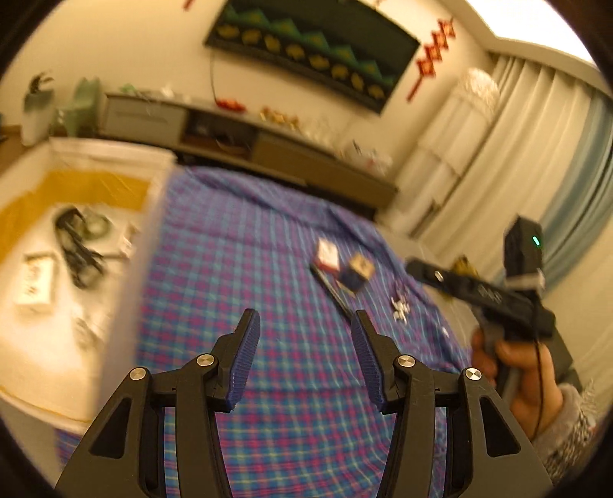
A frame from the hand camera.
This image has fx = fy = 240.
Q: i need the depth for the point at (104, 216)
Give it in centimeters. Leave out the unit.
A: 25.3
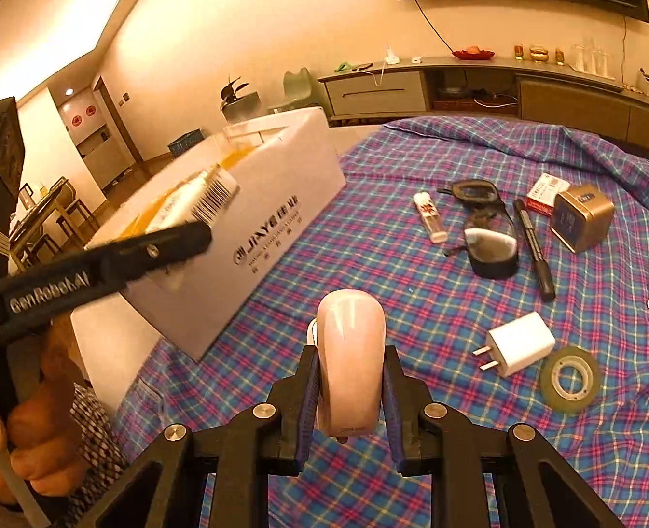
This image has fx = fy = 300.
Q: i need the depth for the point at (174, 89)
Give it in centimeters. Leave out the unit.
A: 265.1
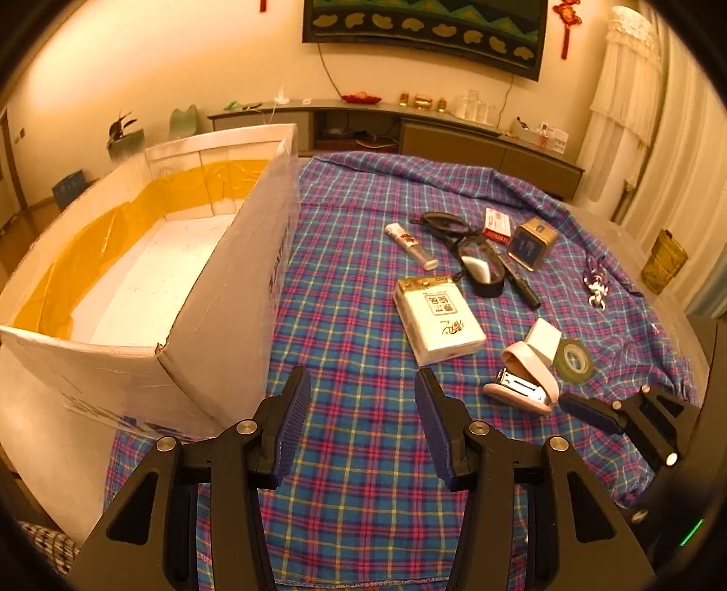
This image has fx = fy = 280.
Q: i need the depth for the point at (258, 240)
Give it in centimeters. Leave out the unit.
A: 15.2
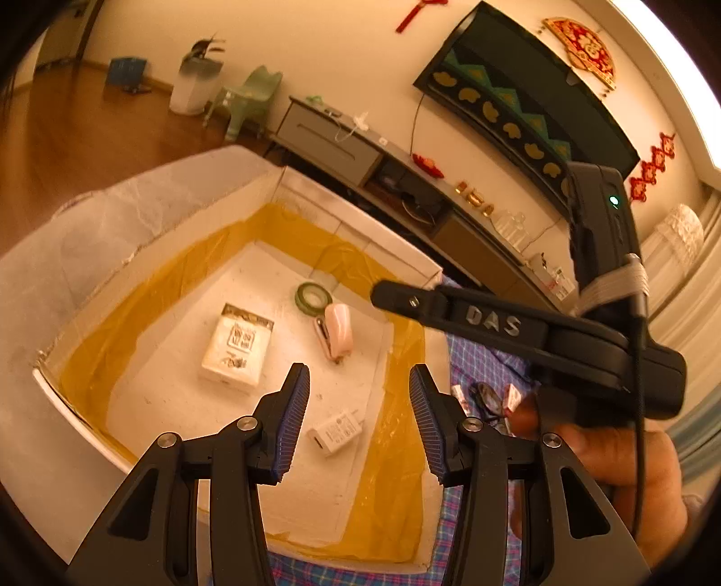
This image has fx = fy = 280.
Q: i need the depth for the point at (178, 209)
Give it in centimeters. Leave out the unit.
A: 30.8
